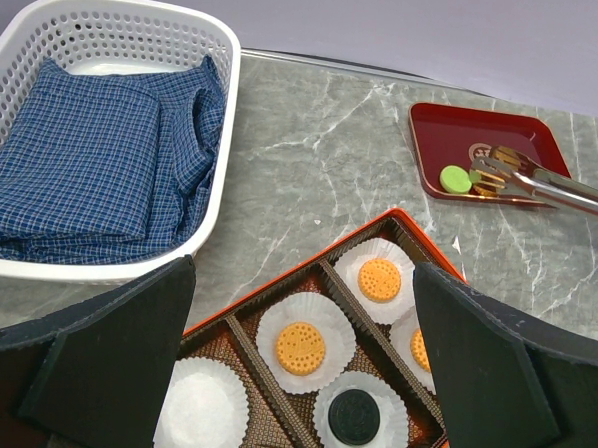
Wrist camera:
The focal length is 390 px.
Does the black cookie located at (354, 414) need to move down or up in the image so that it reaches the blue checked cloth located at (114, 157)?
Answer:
up
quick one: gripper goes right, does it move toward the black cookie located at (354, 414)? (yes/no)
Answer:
yes
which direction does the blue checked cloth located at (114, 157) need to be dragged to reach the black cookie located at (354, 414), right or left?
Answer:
right
